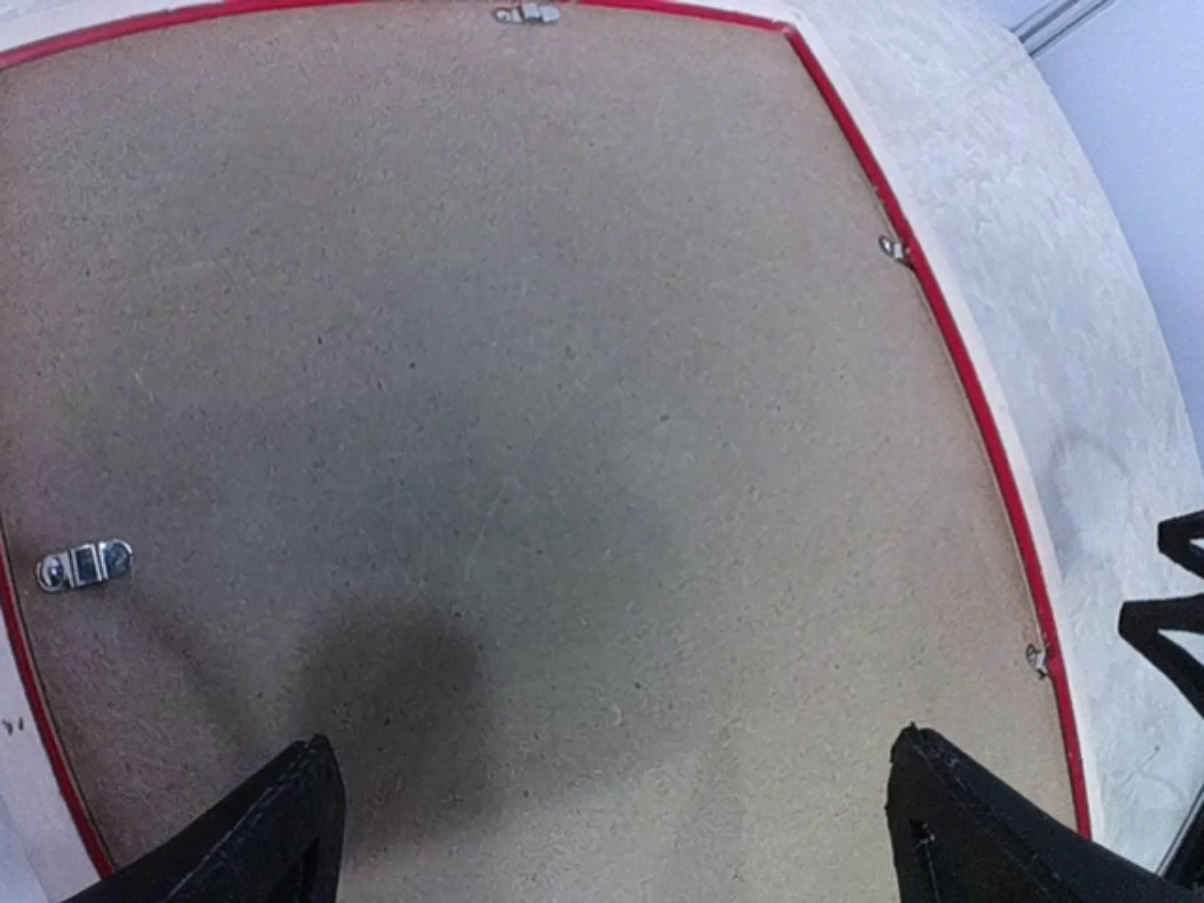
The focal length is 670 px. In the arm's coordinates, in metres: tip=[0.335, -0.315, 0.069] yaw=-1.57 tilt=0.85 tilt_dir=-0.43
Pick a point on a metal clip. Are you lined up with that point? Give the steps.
Metal clip: pixel (98, 563)
Spot straight below the gripper: (516, 743)
Offset right in the image: about -0.092 m
Offset up in the image: about 0.033 m
Image right, in the arm's axes = (cos(yaw), sin(yaw)) = (cos(-1.57), sin(-1.57)) = (0.001, -1.000)
Image up, in the arm's axes = (-sin(yaw), cos(yaw)) = (1.000, 0.001)
Move = offset right * image right + offset up * image up = -0.092 * (0.001, -1.000) + 0.033 * (1.000, 0.001) = (0.033, 0.092) m
Goal = tip + move = (0.335, -0.315) + (0.033, 0.092) = (0.368, -0.223) m
Distance to move = sqrt(0.033^2 + 0.092^2) = 0.098 m
Lined up (within 0.02 m)? 0.098 >= 0.02, so no
